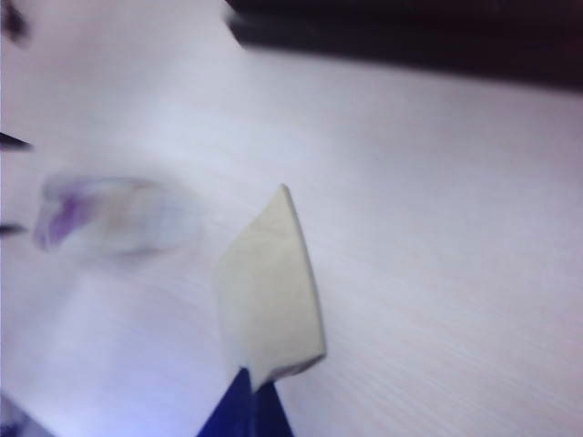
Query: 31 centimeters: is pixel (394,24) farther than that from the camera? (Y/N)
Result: N
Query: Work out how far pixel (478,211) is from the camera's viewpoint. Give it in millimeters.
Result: 226 millimeters
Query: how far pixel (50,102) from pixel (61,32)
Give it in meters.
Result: 0.08 meters
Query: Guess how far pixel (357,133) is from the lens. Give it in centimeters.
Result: 26 centimeters
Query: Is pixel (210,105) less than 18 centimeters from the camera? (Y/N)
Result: N
